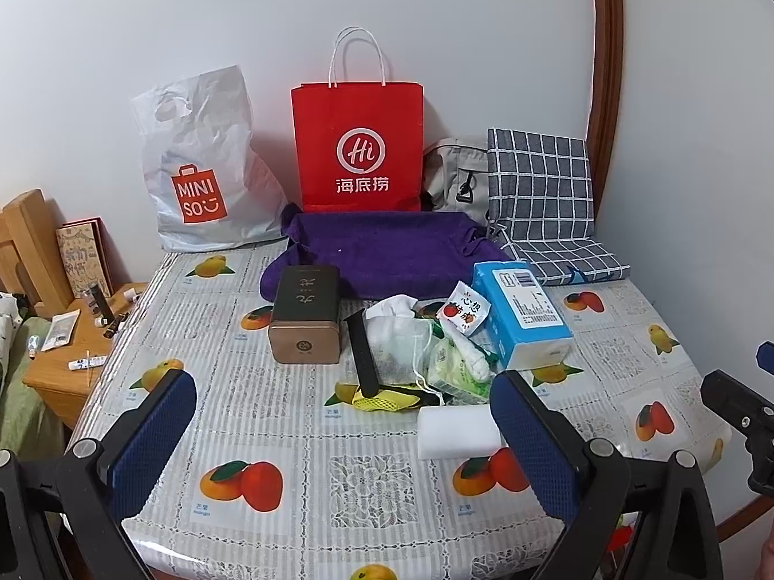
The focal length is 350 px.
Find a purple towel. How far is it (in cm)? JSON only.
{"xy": [389, 253], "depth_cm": 60.4}
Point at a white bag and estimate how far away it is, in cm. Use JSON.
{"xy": [214, 193], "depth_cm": 53.7}
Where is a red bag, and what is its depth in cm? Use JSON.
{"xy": [360, 131], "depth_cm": 57.8}
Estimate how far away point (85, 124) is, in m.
0.619
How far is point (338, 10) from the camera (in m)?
0.548
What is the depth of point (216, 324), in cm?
47.7
